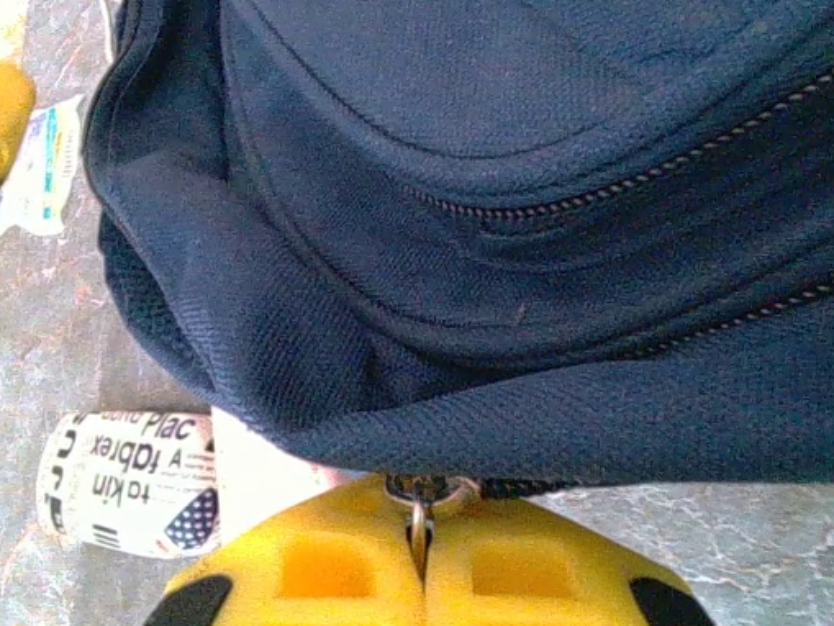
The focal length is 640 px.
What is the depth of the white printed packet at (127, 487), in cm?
27.7
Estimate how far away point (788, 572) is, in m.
0.149
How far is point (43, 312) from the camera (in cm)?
44.2
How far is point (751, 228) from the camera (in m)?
0.097
